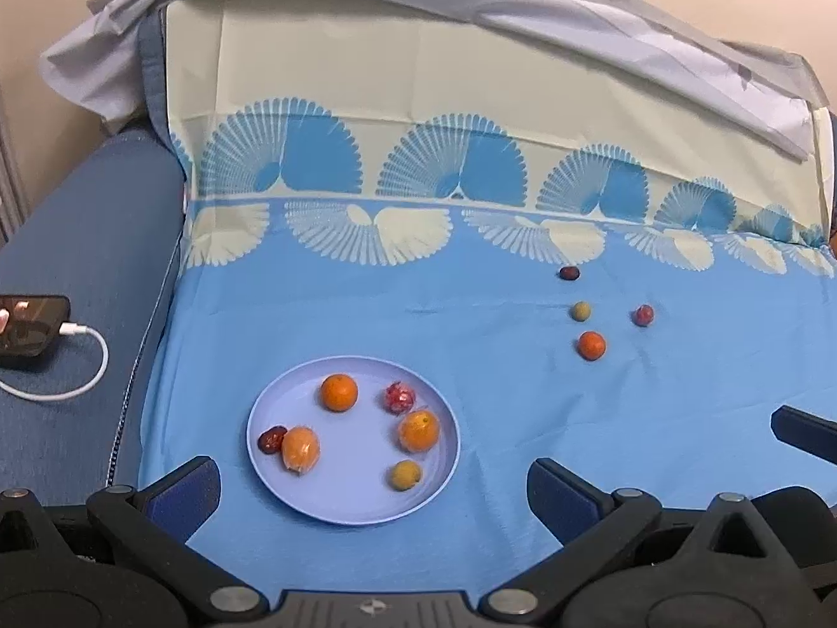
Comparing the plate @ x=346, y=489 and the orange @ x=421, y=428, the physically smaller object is the orange.
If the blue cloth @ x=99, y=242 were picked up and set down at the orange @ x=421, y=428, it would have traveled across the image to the right.
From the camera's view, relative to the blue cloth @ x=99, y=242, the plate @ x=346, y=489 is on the right.
